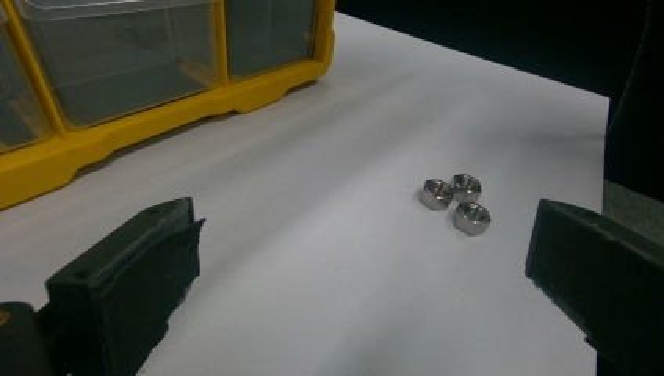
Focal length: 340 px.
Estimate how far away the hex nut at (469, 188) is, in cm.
25.5
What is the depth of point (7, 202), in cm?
18.9
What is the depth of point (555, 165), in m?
0.32
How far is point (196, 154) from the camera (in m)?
0.25
